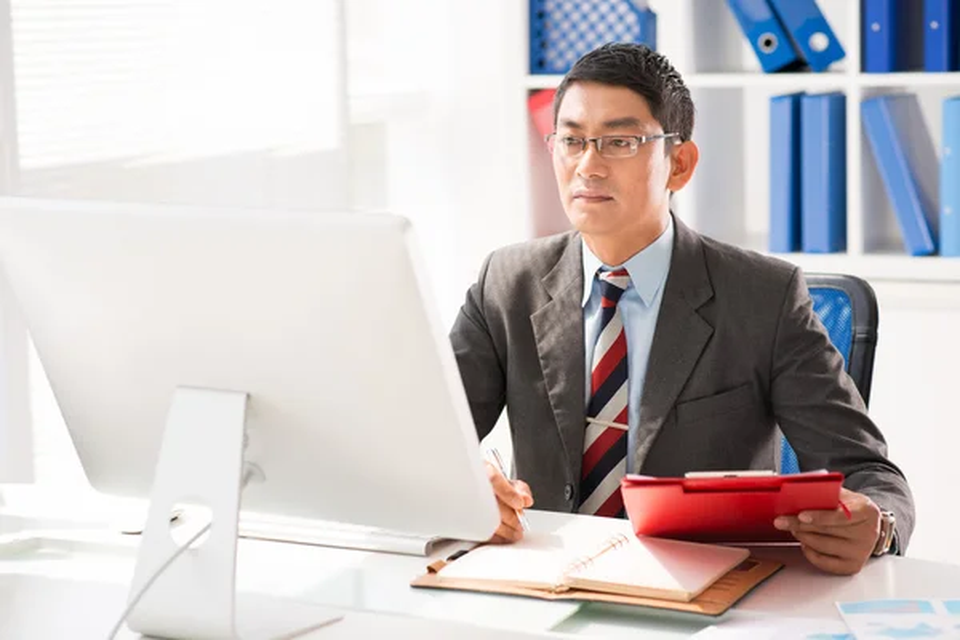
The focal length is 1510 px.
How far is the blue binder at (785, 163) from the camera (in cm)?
342.8
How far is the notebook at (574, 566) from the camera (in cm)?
170.6
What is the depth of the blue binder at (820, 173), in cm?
340.6
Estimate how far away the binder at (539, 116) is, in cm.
370.3
